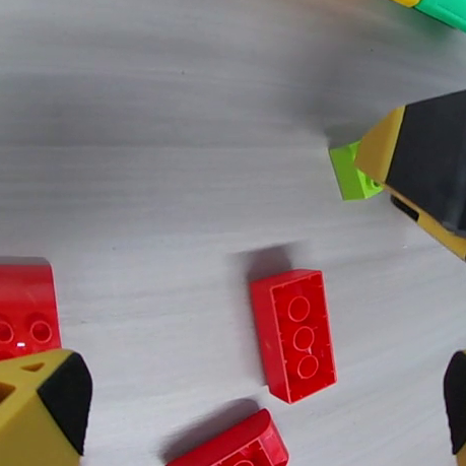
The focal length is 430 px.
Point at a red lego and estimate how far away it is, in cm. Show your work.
Location: (289, 309)
Endpoints: (258, 342), (329, 331)
Size in pixels = sqrt((329 - 258)^2 + (342 - 331)^2) = 72 px
Real size ≈ 3.6 cm
Depth = focal length * real size / size in pixels = 430 * 3.6 / 72 = 21.5 cm
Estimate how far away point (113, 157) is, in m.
0.184
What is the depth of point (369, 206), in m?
0.265
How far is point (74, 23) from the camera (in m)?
0.179
